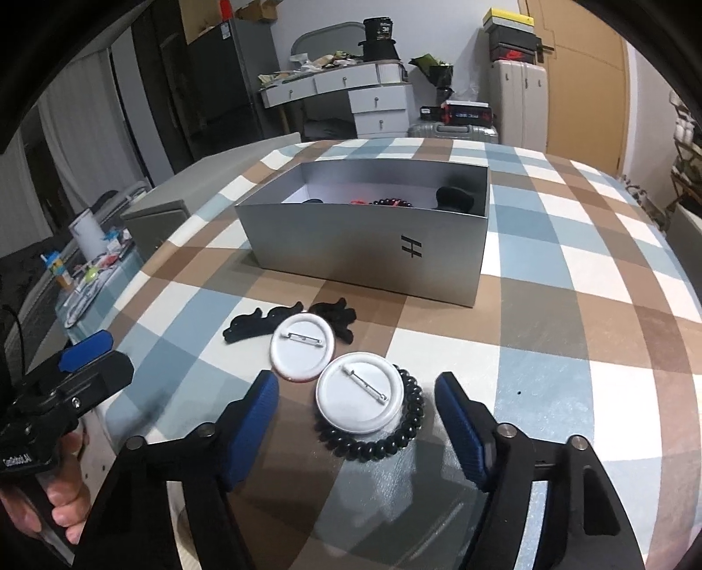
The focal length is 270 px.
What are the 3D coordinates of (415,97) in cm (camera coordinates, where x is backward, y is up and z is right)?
(-146.1, 145.3, 40.0)

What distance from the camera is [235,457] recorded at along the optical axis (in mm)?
65

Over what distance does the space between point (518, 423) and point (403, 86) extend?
1.680 metres

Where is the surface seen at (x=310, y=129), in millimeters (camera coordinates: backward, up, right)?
(-1657, 1272, -346)

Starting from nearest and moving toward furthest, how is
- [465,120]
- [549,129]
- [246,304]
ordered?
[246,304], [465,120], [549,129]

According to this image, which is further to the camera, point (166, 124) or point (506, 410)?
point (166, 124)

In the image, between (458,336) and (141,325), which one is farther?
(141,325)

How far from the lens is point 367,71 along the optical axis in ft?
3.650

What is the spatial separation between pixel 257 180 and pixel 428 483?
50.3 centimetres

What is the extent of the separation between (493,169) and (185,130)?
2.590 metres

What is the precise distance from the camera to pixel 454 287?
158 millimetres

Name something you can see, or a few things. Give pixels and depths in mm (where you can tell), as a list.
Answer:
- bead bracelet (395, 442)
- box (364, 250): 167 mm
- badge (360, 393): 125 mm

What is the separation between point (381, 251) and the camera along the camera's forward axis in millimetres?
162

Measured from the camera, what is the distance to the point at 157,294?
241mm

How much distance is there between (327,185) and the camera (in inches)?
9.86

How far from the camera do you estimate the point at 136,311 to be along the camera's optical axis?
0.228 m

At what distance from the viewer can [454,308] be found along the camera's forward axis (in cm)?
16.5

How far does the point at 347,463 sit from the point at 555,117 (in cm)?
229.1
